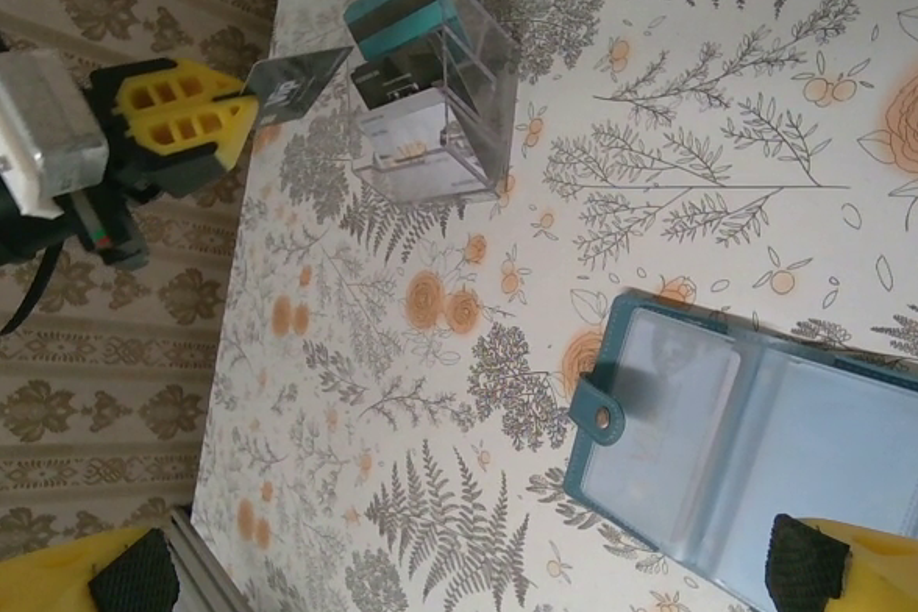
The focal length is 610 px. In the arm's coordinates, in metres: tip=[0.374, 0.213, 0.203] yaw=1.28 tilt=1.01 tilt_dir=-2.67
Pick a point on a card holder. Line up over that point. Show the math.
Card holder: at (773, 445)
Spot straight below the gripper: (850, 489)
Error right in the picture: about -0.024 m
Error up in the picture: about 0.016 m
Picture right, in the arm's axes = (cos(yaw), sin(yaw)) = (cos(1.28), sin(1.28)) = (0.287, 0.958)
Picture up, in the arm's axes = (-sin(yaw), cos(yaw)) = (-0.958, 0.287)
Move = error right * picture right + error up * picture up = -0.024 * (0.287, 0.958) + 0.016 * (-0.958, 0.287) = (-0.022, -0.018) m
New position = tip + move = (0.374, 0.213) + (-0.022, -0.018) = (0.352, 0.195) m
Length of the move = sqrt((-0.022)^2 + (-0.018)^2) = 0.028 m
Lined up before the move (within 0.02 m)? 0.028 >= 0.02, so no
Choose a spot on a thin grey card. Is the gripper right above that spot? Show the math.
Thin grey card: at (294, 85)
Spot straight below the gripper: (850, 489)
Error right in the picture: about -0.193 m
Error up in the picture: about 0.204 m
Picture right, in the arm's axes = (cos(yaw), sin(yaw)) = (cos(1.28), sin(1.28)) = (0.287, 0.958)
Picture up, in the arm's axes = (-sin(yaw), cos(yaw)) = (-0.958, 0.287)
Move = error right * picture right + error up * picture up = -0.193 * (0.287, 0.958) + 0.204 * (-0.958, 0.287) = (-0.251, -0.126) m
New position = tip + move = (0.374, 0.213) + (-0.251, -0.126) = (0.123, 0.087) m
Length of the move = sqrt((-0.251)^2 + (-0.126)^2) = 0.281 m
Lined up (within 0.02 m)? 0.281 >= 0.02, so no
